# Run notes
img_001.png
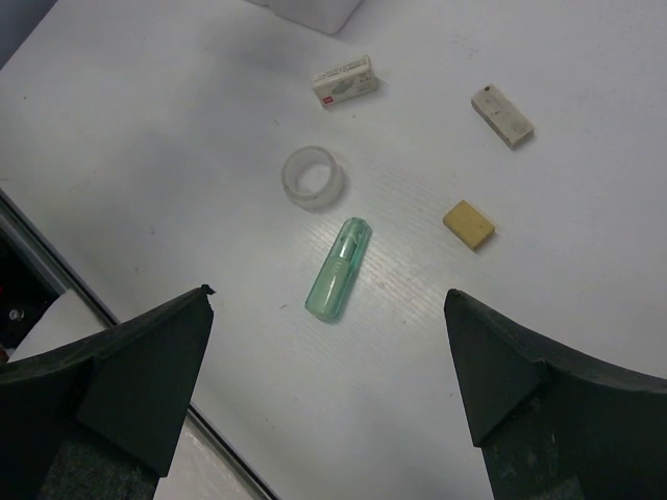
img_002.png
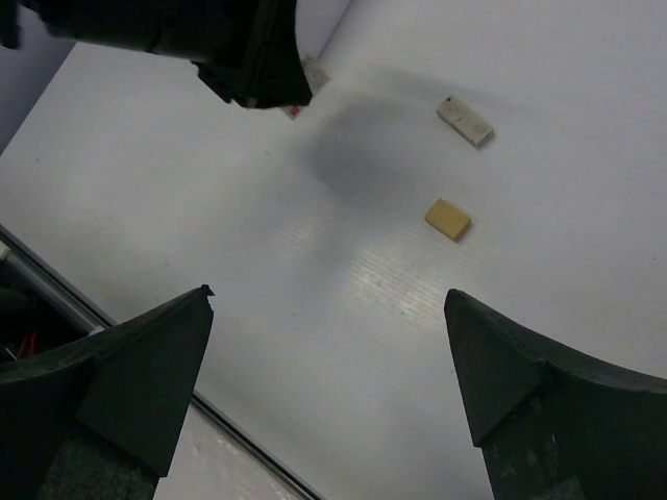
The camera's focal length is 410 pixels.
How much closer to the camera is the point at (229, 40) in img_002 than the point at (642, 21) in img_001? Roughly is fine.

5 centimetres.

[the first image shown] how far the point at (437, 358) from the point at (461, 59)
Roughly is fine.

Approximately 25 centimetres.

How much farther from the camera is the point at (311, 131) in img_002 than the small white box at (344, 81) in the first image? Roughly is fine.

7 centimetres.

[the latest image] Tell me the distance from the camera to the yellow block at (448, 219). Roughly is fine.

Approximately 34 centimetres.

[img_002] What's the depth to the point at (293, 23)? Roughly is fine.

Approximately 30 centimetres.

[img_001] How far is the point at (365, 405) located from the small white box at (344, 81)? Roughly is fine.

Approximately 26 centimetres.

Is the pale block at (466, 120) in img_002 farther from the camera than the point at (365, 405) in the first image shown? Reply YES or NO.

YES.

